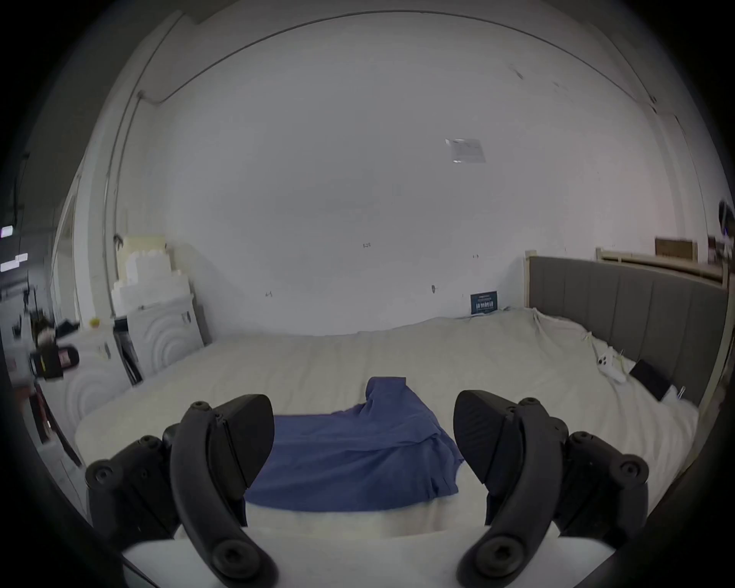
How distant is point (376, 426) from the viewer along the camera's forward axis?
44.7 centimetres

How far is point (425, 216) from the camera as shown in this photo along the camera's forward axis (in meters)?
1.13

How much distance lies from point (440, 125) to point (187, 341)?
6.919 ft

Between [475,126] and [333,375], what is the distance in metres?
1.58

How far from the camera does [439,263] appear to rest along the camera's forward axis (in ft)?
3.84

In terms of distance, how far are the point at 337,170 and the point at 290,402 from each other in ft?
3.83

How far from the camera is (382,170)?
1096 millimetres

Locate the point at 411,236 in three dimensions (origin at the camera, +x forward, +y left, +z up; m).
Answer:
(1.156, -0.239, 0.317)

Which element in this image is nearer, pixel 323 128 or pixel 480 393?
pixel 480 393

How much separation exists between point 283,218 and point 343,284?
53.4cm

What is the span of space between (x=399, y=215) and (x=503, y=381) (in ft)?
3.12

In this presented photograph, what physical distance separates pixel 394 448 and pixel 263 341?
102.3cm

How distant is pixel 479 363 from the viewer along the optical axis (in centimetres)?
65.6

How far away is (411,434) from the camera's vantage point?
0.41 m

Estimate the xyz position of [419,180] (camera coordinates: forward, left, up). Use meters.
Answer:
(1.093, -0.288, 0.641)

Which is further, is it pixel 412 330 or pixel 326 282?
pixel 326 282

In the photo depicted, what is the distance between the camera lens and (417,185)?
1099 mm

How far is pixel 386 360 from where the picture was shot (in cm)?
80.7

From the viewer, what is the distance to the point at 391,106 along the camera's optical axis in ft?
3.29

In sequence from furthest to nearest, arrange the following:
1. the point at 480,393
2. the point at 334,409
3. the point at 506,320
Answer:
the point at 506,320 → the point at 334,409 → the point at 480,393

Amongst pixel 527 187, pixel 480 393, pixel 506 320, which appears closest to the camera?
pixel 480 393

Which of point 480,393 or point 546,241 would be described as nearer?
point 480,393

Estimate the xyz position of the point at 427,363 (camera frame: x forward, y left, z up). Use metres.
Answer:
(0.734, -0.211, -0.244)
